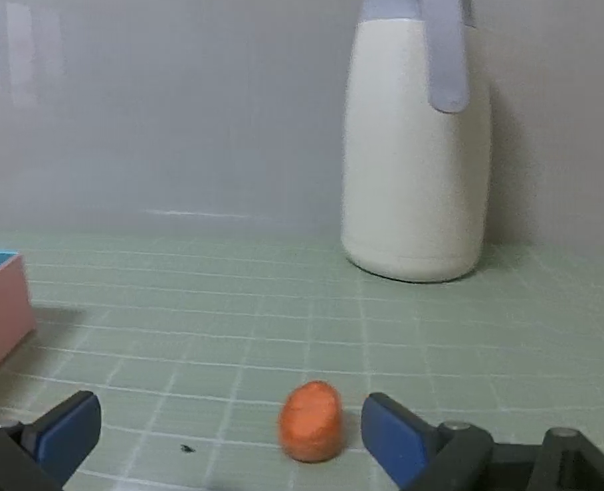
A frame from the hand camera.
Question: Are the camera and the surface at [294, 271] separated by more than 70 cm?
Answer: no

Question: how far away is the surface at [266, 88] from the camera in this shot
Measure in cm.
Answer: Roughly 49.9 cm from the viewpoint.

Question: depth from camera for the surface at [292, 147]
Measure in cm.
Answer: 51.5 cm, roughly.

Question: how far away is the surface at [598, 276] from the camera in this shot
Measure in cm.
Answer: I'd say 42.4 cm.

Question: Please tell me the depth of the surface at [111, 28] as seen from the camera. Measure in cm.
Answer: Roughly 48.8 cm.

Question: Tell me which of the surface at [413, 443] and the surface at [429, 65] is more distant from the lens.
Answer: The surface at [429, 65] lies farther out.

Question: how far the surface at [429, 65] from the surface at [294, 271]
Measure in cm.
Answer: 20.7 cm or so.

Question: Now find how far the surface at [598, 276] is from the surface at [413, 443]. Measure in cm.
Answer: Just about 42.0 cm.

